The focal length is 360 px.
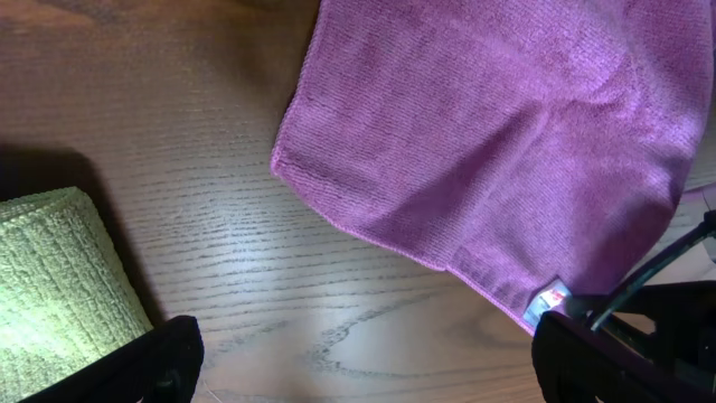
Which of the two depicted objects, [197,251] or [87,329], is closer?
[87,329]

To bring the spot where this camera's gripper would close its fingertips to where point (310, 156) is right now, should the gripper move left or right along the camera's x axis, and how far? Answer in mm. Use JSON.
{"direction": "left", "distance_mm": 27}

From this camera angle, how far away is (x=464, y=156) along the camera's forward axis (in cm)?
22.2

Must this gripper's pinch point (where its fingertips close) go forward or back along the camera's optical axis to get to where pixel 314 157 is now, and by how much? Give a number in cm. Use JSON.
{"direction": "forward", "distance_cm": 10.8}

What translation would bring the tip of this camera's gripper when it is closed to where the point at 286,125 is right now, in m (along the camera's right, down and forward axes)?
(-0.038, -0.074, 0.095)

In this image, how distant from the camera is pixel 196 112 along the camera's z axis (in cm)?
18.7

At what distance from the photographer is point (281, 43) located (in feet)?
0.605

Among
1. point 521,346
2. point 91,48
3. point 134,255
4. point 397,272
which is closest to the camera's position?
point 91,48

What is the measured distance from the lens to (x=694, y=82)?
0.710ft

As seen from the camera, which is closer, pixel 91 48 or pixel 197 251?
pixel 91 48

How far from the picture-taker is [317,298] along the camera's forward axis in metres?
0.235

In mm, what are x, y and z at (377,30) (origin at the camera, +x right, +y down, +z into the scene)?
(9, -90, 191)

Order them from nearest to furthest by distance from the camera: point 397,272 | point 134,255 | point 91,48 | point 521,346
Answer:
1. point 91,48
2. point 134,255
3. point 397,272
4. point 521,346

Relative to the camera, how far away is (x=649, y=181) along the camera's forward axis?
0.237 metres

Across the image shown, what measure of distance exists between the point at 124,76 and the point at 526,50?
0.212m

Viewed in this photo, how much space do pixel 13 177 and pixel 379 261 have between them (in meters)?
0.201

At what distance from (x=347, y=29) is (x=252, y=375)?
0.224m

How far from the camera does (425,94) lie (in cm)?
20.6

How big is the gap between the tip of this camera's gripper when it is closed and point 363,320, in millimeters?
158

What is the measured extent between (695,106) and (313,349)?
0.285m

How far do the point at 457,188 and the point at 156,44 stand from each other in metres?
0.180

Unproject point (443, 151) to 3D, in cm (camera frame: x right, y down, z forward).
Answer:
(5.0, -3.0, 21.9)

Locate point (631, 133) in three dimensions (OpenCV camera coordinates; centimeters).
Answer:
(16.8, -4.2, 22.3)

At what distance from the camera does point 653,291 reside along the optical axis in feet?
0.694

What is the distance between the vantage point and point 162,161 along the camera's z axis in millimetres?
192

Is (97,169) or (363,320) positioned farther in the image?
(363,320)

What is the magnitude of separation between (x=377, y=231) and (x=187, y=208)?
11.0cm
